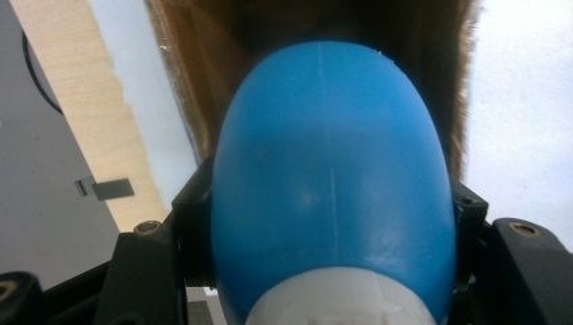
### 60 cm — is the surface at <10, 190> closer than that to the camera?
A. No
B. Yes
A

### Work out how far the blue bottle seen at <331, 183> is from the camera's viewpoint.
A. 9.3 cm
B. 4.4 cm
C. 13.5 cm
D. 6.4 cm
D

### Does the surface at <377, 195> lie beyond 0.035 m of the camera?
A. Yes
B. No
A

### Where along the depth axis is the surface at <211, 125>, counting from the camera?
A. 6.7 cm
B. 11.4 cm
B

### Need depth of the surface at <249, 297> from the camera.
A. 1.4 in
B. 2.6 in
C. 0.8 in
B

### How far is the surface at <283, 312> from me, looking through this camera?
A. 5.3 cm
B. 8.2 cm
A

